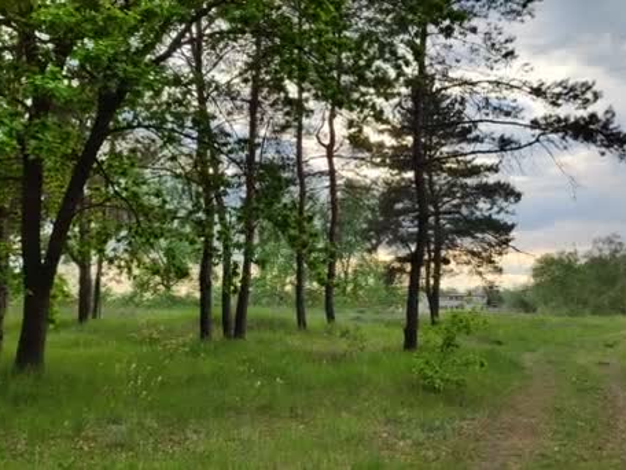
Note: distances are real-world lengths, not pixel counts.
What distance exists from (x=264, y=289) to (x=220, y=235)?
44.1 m

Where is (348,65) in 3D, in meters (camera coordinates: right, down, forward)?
(0.72, -3.48, 14.04)

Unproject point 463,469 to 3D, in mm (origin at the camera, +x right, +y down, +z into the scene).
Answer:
(1893, 2946, 8561)

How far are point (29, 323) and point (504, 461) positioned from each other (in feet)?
32.4

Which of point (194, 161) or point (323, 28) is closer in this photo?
point (323, 28)

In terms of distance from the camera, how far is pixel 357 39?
13705 mm

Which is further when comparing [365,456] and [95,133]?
[95,133]

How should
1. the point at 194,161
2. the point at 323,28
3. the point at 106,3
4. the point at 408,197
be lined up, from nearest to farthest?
the point at 106,3 < the point at 323,28 < the point at 194,161 < the point at 408,197

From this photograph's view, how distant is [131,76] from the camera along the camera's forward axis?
10.1m

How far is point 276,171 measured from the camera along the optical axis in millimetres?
14399

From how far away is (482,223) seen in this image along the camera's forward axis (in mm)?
33002

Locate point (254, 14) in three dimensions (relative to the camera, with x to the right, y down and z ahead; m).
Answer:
(-1.05, -3.97, 12.36)

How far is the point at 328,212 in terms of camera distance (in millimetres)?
34929

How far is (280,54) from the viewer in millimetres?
14130

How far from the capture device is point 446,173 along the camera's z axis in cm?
3458

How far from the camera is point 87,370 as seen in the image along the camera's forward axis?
14.7m

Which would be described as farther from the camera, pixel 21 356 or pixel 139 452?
pixel 21 356

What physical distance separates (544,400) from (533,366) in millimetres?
7070

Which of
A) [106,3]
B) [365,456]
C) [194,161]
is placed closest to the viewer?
[365,456]

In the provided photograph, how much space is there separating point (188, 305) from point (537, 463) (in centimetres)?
4960

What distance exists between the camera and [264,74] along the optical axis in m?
17.0

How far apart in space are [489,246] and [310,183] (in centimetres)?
977

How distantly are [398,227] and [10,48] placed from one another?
2530cm
